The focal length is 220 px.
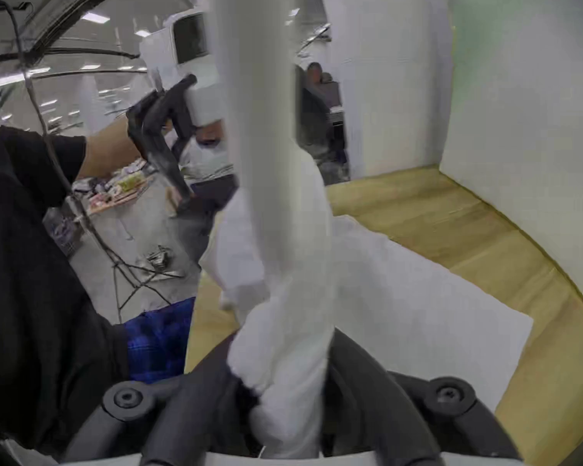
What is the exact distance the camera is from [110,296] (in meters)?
1.45

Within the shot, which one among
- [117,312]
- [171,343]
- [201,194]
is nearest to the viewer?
[171,343]

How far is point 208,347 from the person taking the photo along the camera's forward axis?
12.03 inches

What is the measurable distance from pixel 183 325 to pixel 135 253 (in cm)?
143.8

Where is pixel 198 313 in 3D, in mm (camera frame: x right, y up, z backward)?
(-167, -149, -363)

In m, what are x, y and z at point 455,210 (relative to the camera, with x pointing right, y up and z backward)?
(0.401, 0.046, -0.437)

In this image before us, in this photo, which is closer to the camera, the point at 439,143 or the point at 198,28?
the point at 198,28

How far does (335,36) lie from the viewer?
1.441 ft

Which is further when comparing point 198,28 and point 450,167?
point 450,167

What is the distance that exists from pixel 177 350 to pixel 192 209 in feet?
2.85

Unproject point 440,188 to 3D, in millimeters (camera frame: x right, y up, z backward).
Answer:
(422, 115, -519)

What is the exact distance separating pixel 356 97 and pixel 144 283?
1754mm

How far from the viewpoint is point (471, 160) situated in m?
0.44

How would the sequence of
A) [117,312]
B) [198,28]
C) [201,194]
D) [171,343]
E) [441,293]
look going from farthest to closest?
[117,312] → [201,194] → [171,343] → [441,293] → [198,28]

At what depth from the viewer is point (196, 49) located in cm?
11.4

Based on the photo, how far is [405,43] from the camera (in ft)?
1.30

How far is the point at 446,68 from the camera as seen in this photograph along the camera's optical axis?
407mm

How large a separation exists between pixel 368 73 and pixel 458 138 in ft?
1.04

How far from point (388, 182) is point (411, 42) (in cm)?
43.3

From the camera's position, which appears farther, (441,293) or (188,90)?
(441,293)

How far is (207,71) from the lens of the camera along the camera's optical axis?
0.13 meters

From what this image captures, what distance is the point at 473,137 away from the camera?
16.25 inches

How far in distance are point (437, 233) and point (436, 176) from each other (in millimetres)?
286
